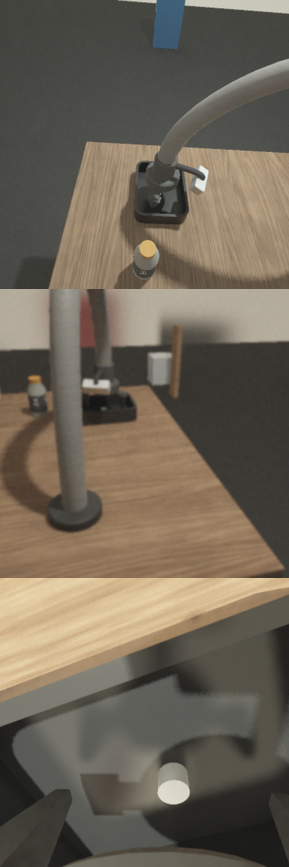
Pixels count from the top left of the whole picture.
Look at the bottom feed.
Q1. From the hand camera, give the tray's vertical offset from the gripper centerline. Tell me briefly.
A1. 32 millimetres up.

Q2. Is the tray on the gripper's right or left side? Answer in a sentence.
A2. That's right.

